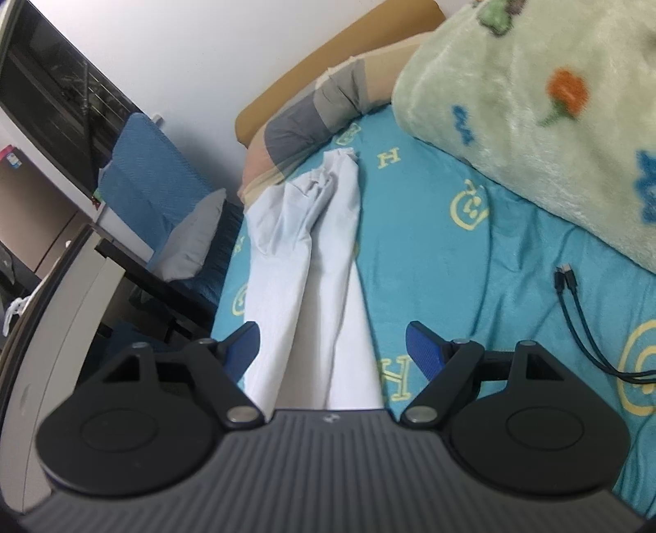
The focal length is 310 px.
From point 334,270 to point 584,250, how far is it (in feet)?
0.96

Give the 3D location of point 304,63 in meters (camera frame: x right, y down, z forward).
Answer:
(-0.097, -0.645, 0.887)

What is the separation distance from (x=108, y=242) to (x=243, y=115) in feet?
2.14

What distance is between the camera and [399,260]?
34.5cm

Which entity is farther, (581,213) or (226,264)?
(226,264)

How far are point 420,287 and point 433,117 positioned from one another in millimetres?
217

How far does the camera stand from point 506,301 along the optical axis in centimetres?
23.4

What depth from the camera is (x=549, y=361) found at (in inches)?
2.75

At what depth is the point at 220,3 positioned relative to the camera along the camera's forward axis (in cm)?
77.5

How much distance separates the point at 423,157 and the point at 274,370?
1.227 ft

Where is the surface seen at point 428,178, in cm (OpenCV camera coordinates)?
(13.4, -10.6, 40.6)

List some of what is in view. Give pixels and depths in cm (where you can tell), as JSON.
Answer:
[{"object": "grey-and-beige striped pillow", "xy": [312, 119], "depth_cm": 68.1}, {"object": "long white cotton garment", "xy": [316, 262], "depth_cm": 41.9}, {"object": "fuzzy pale-green blanket", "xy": [533, 123], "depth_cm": 21.8}, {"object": "black USB cable", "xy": [574, 311]}]

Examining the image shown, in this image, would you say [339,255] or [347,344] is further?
[339,255]

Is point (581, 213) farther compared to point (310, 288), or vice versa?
point (310, 288)

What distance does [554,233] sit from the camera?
250mm

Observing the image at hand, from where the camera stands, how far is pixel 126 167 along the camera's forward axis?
43.16 inches

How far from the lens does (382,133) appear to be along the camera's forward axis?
566mm

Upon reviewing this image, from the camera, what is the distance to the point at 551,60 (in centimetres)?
16.8
